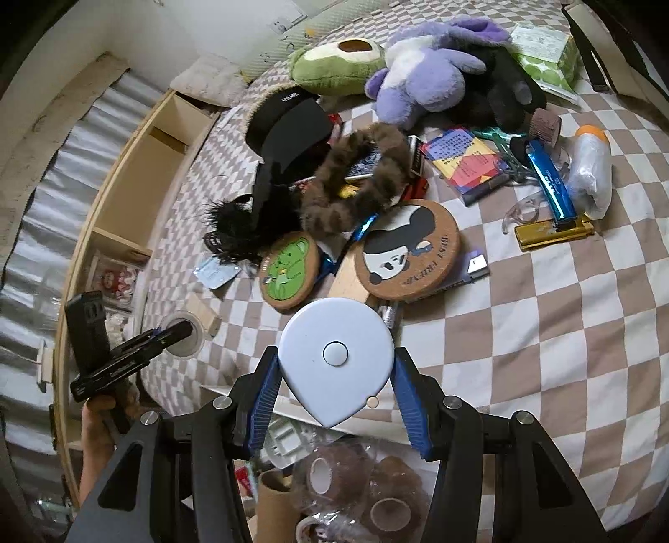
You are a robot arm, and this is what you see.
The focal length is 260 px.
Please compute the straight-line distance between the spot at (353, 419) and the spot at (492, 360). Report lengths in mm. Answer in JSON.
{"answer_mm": 123}
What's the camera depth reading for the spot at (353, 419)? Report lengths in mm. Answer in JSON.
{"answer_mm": 200}
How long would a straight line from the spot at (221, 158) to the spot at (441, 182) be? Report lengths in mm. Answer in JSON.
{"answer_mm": 696}
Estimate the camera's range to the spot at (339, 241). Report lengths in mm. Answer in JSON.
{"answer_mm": 297}
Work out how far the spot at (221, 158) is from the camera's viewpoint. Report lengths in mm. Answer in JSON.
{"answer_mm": 669}
